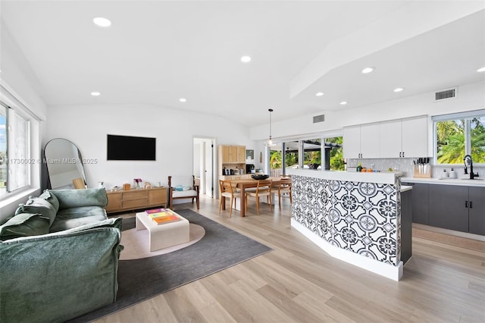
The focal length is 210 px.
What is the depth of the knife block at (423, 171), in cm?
408.6
